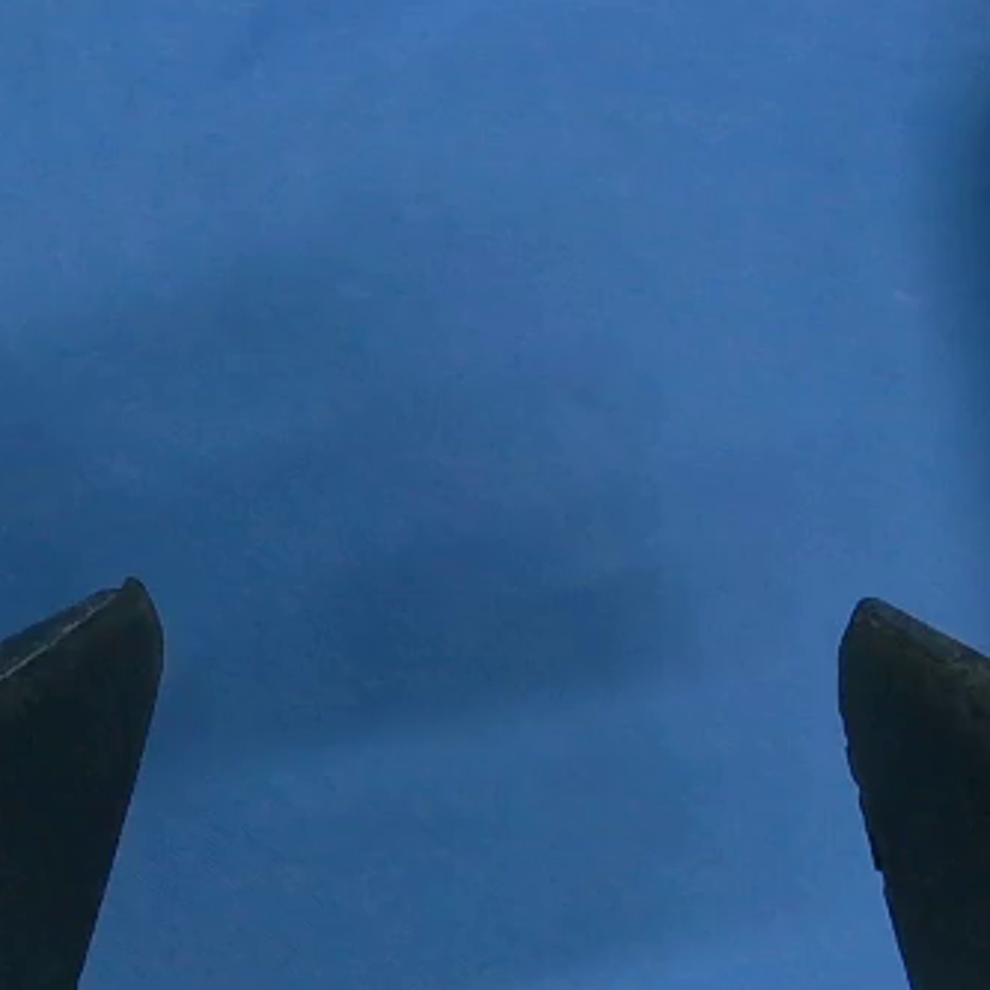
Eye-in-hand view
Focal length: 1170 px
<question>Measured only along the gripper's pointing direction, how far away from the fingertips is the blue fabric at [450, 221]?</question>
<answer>7.4 cm.</answer>
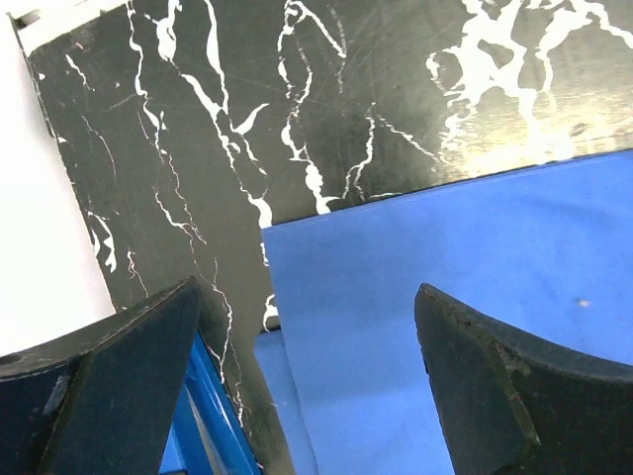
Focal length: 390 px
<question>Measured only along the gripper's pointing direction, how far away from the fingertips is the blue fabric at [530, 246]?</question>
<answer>3.4 cm.</answer>
